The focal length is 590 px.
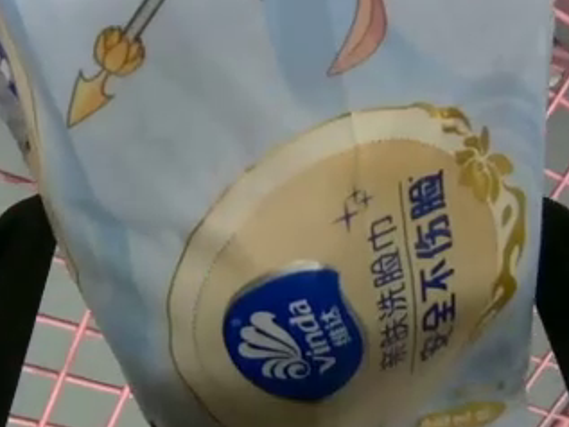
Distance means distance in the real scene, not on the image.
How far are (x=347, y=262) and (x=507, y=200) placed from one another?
28 mm

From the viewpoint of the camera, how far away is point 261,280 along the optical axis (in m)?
0.08

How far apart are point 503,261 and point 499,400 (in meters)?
0.03

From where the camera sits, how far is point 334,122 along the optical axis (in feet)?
0.25

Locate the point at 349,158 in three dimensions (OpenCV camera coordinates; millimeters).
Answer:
(8, -7, 77)

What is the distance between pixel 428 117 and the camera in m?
0.08

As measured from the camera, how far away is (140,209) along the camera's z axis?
7.6 centimetres

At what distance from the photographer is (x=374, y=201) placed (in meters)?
0.08

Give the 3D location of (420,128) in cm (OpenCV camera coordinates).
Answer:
(1.8, -1.1, 7.9)

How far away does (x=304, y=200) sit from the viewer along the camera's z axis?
0.254 ft

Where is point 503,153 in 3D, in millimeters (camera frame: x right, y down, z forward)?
(31, -9, 88)

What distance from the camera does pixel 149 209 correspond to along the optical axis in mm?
76

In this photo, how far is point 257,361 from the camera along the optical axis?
0.282 feet

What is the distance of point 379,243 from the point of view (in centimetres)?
8.3
